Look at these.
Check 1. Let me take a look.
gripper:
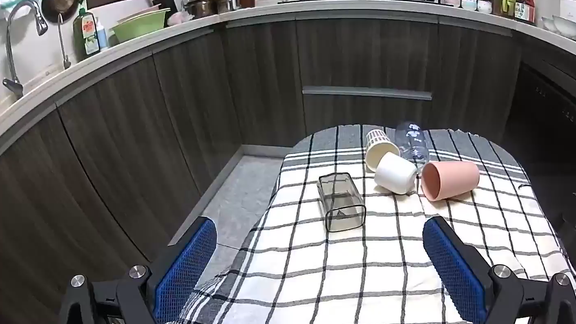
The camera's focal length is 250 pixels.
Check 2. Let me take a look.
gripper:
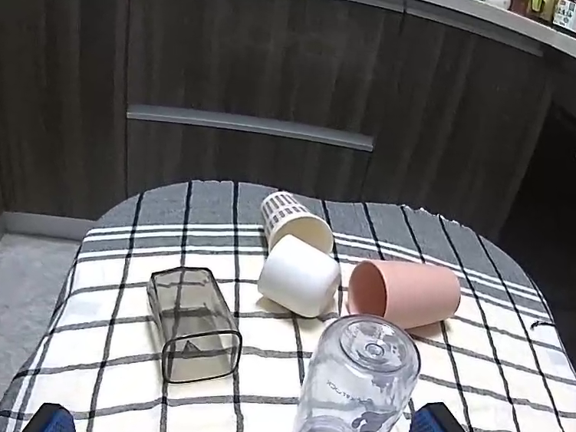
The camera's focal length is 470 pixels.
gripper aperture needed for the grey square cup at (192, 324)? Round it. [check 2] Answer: 0.06 m
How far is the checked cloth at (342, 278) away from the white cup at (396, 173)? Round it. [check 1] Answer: 0.21 m
